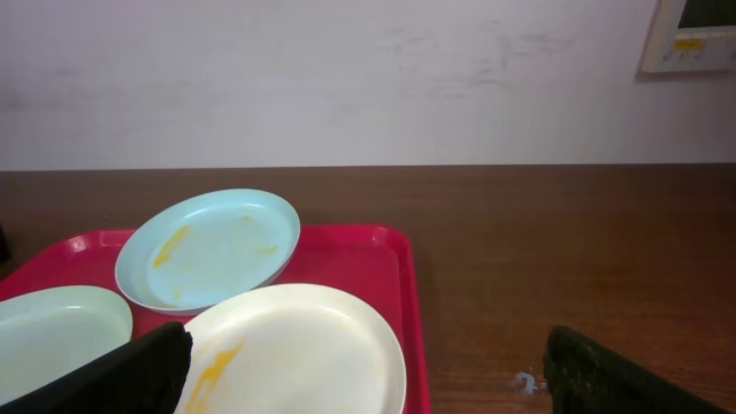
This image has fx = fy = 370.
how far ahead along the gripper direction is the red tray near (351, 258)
The approach depth from the fingertips to the red tray near (351, 258) is about 0.27 m.

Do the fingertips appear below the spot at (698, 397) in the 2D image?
No.

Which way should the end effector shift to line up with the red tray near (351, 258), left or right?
The lateral correction needed for the red tray near (351, 258) is to the left.

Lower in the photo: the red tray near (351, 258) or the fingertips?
The fingertips are lower in the photo.

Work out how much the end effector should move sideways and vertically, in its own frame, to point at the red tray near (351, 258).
To center the red tray near (351, 258) on the tool axis, the gripper moves 0.02 m left and 0.15 m down.

